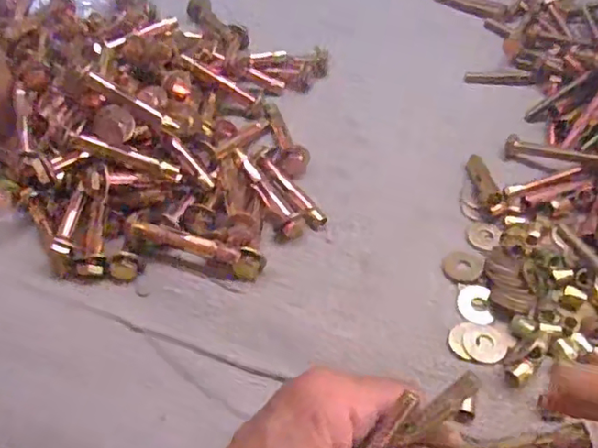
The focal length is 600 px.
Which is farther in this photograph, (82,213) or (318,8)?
(318,8)

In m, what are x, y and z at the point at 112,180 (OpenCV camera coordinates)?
(-0.100, -0.024, 0.317)

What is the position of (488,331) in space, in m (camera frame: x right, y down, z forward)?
(0.094, 0.053, 0.302)

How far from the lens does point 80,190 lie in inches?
12.85

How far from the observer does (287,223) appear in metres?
0.34

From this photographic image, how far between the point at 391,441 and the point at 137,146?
211mm

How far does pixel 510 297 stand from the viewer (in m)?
0.31

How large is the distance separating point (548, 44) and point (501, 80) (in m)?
0.05

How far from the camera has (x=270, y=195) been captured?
0.34 metres

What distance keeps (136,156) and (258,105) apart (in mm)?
105

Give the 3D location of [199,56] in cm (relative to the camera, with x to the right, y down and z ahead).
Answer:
(-6.7, -11.3, 39.9)

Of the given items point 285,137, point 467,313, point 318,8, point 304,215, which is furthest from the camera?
point 318,8

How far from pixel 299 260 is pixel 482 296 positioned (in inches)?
3.91

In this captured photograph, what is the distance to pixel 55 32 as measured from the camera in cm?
40.1

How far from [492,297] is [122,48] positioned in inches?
10.90

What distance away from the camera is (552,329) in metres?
0.29

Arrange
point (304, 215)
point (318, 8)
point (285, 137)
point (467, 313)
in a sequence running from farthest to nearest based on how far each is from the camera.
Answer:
point (318, 8)
point (285, 137)
point (304, 215)
point (467, 313)

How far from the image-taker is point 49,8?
41.7cm

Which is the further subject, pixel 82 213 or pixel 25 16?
pixel 25 16

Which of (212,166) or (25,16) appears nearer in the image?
(212,166)

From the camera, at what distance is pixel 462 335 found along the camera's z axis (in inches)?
11.86

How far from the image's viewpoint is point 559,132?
38.5 cm

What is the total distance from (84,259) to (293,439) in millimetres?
165
